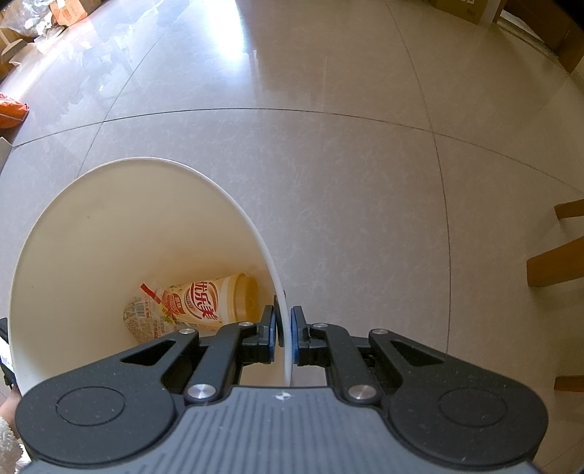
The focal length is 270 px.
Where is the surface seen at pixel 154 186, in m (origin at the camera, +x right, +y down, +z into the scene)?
(-0.086, -0.040, 0.147)

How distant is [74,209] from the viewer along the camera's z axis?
0.457ft

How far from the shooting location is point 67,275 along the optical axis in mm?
163

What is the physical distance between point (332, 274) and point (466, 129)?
48.3 cm

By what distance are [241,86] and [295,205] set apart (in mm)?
329

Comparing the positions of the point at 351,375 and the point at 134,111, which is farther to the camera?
the point at 134,111

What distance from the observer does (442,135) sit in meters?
0.477

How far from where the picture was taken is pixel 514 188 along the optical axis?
0.443 m

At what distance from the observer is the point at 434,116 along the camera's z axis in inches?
19.31

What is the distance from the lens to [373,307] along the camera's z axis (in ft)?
1.232

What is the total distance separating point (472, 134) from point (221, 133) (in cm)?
56.4

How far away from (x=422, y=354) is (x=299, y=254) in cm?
32.5

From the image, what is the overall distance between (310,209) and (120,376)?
15.18 inches

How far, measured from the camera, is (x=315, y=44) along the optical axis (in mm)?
559

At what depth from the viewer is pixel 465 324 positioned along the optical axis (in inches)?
14.30

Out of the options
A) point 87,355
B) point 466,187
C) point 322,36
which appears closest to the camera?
point 87,355

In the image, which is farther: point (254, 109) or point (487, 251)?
point (254, 109)

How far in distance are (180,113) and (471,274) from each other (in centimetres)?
65.7

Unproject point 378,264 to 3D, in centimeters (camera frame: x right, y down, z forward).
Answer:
(13.1, 2.0, 39.5)

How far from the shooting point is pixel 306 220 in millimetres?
415

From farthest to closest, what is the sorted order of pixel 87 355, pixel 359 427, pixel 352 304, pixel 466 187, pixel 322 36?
pixel 322 36
pixel 466 187
pixel 352 304
pixel 87 355
pixel 359 427

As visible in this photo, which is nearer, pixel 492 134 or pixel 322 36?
pixel 492 134

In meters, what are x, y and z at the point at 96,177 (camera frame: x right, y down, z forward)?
(-0.125, -0.047, 0.133)
